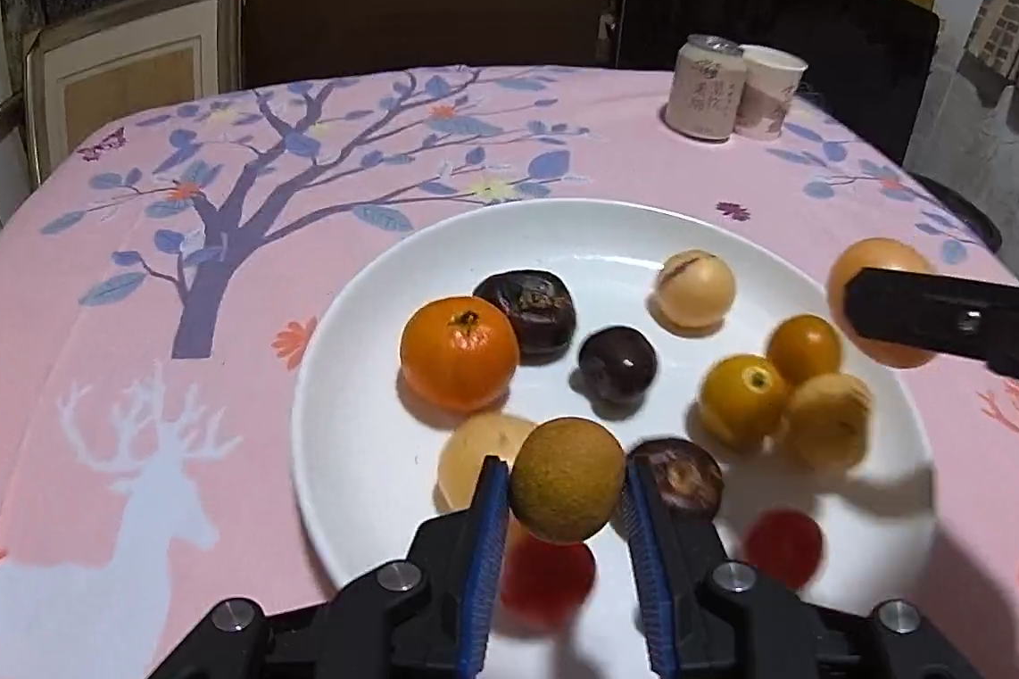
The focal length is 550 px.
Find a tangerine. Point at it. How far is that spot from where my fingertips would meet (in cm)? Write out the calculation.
Where the fingertips would meet: at (562, 482), depth ≈ 13.1 cm
Tangerine: at (457, 349), depth ≈ 19.4 cm
Forward = object depth - fingertip depth = 19.4 - 13.1 = 6.3 cm
Right of the fingertips ≈ -3.8 cm
Down from the fingertips ≈ -3.1 cm
Distance = √(forward² + right² + down²) = √(6.3² + (-3.8)² + (-3.1)²) = 8.0 cm
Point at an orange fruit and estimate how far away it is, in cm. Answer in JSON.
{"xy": [884, 254], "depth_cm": 13.6}
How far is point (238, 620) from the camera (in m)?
0.060
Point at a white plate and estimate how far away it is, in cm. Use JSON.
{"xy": [615, 234], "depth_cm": 29.4}
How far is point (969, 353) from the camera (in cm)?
10.2
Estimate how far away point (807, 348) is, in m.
0.224
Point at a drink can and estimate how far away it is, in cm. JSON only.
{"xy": [705, 86], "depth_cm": 43.6}
